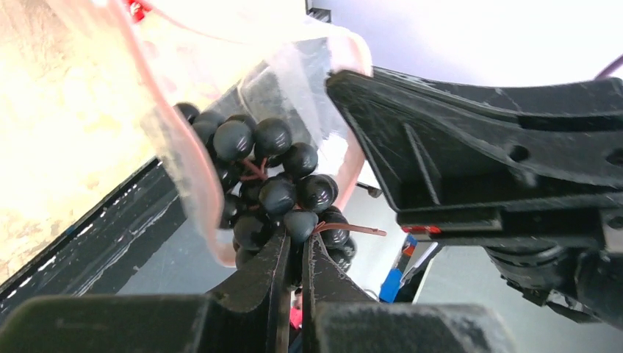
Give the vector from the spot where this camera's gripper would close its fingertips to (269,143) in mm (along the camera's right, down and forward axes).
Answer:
(-15, -41, 6)

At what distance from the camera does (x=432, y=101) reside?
131 millimetres

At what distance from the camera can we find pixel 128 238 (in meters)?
0.408

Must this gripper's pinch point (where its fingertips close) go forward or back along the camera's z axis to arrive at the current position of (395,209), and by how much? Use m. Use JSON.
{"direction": "forward", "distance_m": 0.021}

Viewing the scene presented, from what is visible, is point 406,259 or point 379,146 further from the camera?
point 406,259

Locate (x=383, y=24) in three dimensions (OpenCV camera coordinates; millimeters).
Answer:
(127, -288, 593)

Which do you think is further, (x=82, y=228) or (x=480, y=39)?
(x=480, y=39)

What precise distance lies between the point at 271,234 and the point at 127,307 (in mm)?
114

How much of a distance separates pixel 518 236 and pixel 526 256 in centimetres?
4.3

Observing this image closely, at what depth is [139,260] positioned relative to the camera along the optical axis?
0.437 metres

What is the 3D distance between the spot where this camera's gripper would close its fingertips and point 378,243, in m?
2.656

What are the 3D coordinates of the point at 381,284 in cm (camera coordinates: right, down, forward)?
(51.9, 83.5, 248.7)

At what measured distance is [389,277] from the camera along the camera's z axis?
8.216 ft

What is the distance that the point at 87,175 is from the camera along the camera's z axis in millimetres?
340

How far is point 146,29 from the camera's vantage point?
33.4 centimetres

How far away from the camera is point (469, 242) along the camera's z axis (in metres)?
0.162

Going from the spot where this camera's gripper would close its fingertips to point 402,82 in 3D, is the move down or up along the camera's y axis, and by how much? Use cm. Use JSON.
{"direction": "up", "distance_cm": 6.4}

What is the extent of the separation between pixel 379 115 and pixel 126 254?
1.351 feet

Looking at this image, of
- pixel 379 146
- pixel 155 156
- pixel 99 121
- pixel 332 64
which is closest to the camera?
pixel 332 64

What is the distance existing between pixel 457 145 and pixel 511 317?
9.607ft

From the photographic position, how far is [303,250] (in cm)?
10.6

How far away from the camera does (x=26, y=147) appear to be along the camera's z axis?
0.283m

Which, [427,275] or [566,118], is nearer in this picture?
[566,118]

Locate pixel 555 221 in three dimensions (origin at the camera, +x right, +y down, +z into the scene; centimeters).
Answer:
(10.9, 2.0, 14.2)

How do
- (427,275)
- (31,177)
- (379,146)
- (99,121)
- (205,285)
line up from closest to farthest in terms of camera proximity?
(379,146)
(31,177)
(99,121)
(205,285)
(427,275)

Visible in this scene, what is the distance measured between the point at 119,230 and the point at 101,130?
0.131 m
